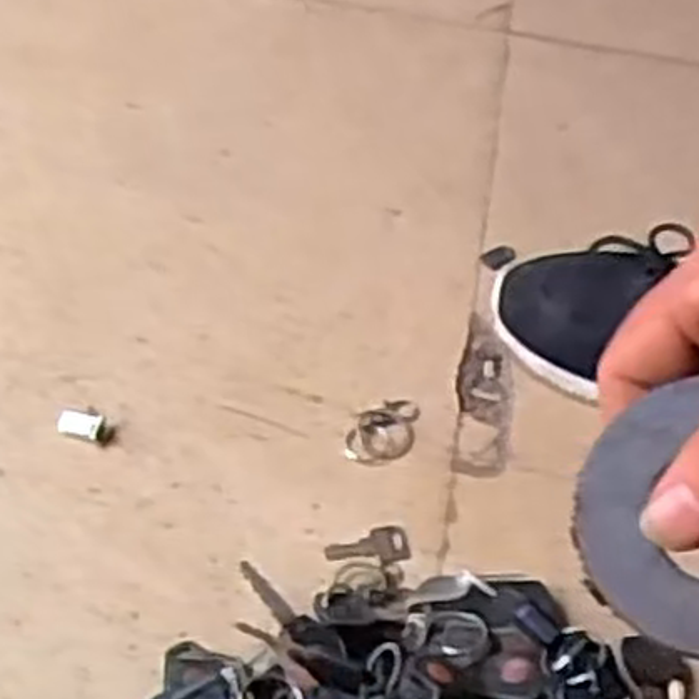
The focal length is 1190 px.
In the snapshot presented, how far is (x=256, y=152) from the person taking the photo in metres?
0.742

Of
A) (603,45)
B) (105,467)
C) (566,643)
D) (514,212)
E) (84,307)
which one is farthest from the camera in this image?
(603,45)

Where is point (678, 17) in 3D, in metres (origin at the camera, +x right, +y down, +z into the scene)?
(0.237, -0.240, 0.891)

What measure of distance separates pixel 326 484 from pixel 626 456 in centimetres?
31.7

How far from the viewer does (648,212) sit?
0.742m

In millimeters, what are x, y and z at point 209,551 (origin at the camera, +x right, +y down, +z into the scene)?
(-67, 97, 564)

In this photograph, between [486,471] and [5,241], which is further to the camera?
[5,241]

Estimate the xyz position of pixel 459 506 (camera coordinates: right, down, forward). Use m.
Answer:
(0.055, 0.079, 0.597)

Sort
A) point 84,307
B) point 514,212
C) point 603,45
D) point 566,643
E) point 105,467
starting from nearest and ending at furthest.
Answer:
point 566,643 → point 105,467 → point 84,307 → point 514,212 → point 603,45

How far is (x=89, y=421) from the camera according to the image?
59.3 cm

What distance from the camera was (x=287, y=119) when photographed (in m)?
0.767

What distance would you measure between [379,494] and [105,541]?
137mm

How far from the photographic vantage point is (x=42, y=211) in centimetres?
69.5

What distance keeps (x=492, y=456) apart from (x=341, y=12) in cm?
37.7

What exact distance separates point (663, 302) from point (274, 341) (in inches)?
14.64

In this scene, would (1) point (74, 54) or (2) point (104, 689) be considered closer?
(2) point (104, 689)

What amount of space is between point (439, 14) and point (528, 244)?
0.750 feet

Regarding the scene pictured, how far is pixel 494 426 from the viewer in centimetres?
63.1

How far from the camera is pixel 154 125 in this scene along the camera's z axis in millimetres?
745

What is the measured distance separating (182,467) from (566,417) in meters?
0.204

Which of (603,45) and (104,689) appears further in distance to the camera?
(603,45)

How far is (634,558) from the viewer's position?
0.284 metres

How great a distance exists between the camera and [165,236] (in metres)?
0.689
